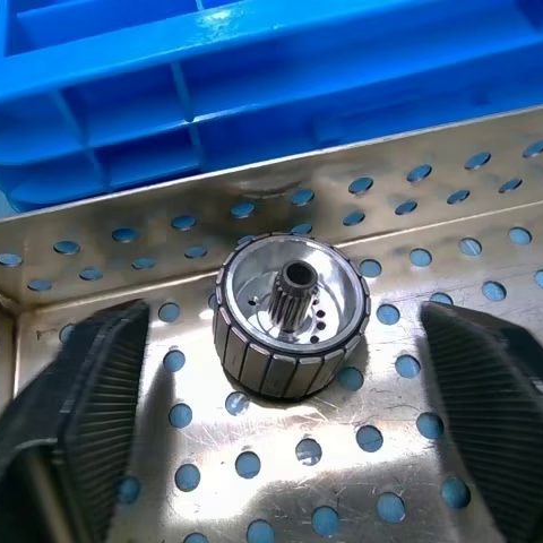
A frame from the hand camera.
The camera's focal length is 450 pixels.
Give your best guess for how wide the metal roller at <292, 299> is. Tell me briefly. 3.2 centimeters
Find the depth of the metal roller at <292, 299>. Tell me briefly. Approximately 9.2 centimeters.
